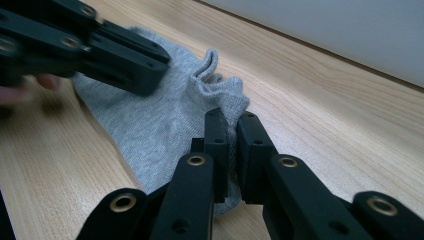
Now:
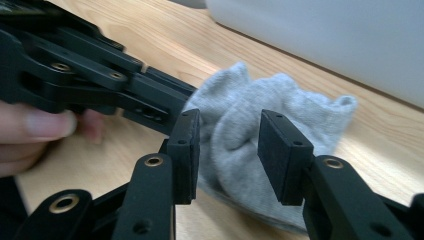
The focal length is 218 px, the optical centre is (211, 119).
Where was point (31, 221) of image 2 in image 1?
on the gripper
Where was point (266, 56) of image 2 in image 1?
[226, 22]
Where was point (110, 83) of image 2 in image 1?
moved
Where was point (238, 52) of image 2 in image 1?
[201, 19]
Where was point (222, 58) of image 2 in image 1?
[185, 25]
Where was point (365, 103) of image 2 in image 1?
[308, 60]
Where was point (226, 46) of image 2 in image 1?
[191, 15]
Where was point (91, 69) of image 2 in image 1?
moved
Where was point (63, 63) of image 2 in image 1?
moved
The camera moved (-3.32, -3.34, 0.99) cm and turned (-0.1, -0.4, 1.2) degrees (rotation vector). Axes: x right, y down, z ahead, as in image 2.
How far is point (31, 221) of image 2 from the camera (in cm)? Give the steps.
Same point in image 1: it moves with the camera, so can't triangulate
Depth by eye ≈ 4.8 cm
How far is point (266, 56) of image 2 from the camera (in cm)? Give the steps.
Same point in image 1: (226, 22)
Lens distortion: small
Corrected for the turn = (226, 22) rotated by (0.1, 0.4, -1.2) degrees = (226, 21)
Shift in x = 226 − 266 = -40 px
Pixels from centre = 226 − 211 = 15 px
Depth = (focal length × move right − pixels from centre × move ahead) / shift = (218 × (-3.32) − 15 × 0.99) / (-40) = (-723.76 − 14.85) / (-40) = -738.61 / (-40) = 18.5 cm
